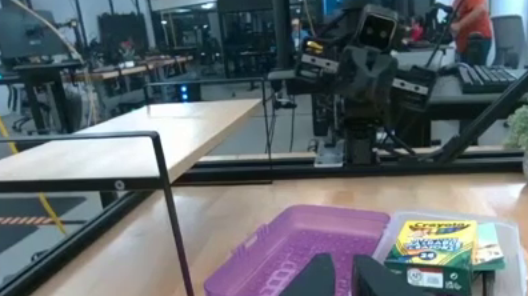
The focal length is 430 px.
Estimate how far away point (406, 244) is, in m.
0.405
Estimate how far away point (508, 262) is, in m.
0.406
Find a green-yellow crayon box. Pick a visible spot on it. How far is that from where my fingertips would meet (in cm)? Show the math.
Where the fingertips would meet: pixel (343, 275), depth ≈ 11.0 cm
Green-yellow crayon box: pixel (428, 256), depth ≈ 37.8 cm
Ahead = object depth - fingertip depth = 37.8 - 11.0 = 26.8 cm
Right of the fingertips ≈ 9.9 cm
Down from the fingertips ≈ 3.0 cm
Distance = √(ahead² + right² + down²) = √(26.8² + 9.9² + 3.0²) = 28.7 cm
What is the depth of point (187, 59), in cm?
390.6
